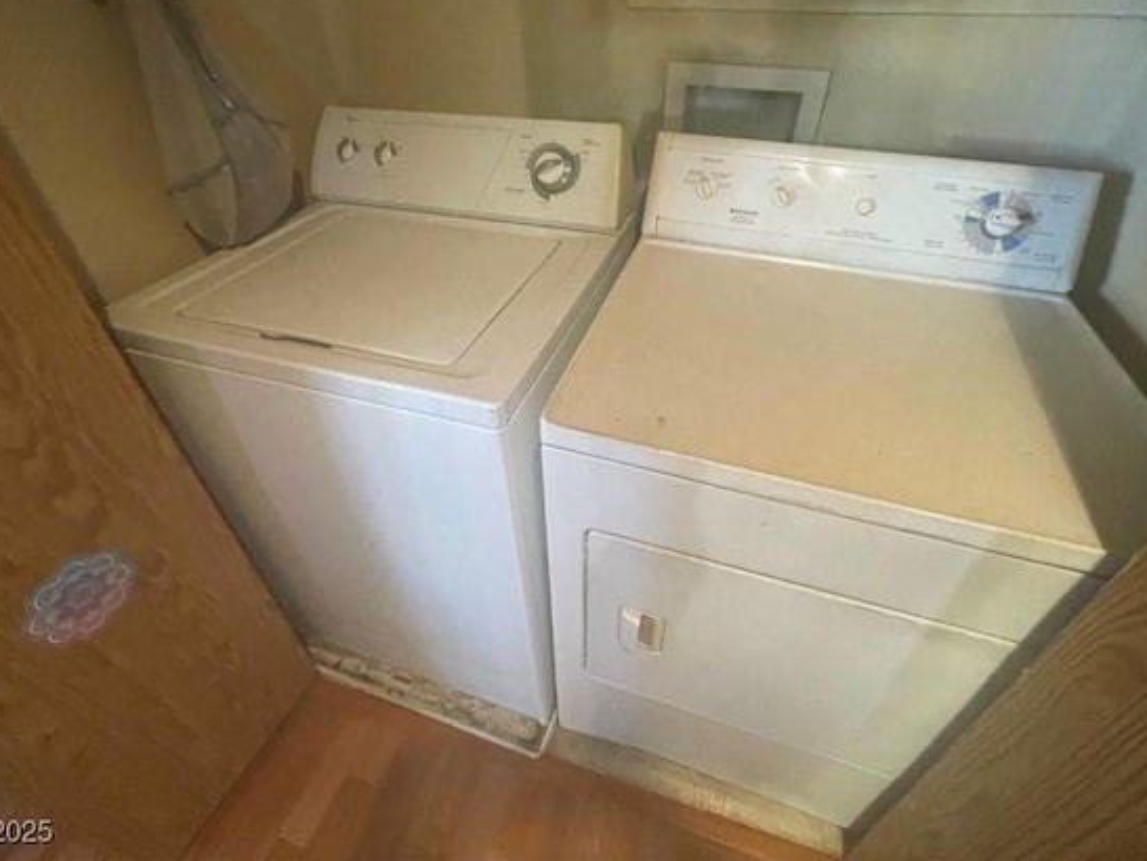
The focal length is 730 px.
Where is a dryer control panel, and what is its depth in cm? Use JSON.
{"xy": [874, 208], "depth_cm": 103.9}
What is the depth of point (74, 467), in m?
0.84
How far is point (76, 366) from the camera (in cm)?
81.4
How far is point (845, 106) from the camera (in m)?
1.19
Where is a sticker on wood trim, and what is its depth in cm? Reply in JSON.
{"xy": [78, 597], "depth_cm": 88.8}
